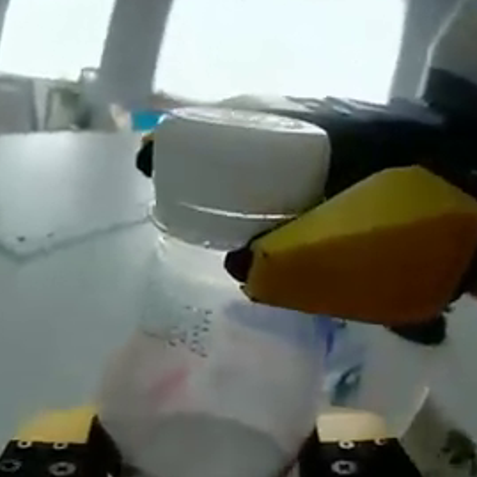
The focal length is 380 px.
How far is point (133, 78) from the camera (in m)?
2.87
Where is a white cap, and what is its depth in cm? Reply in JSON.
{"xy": [236, 172], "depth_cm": 6.1}
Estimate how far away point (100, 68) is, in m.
2.96
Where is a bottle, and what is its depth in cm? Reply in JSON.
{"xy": [210, 403], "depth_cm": 7.8}
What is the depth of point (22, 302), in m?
0.29
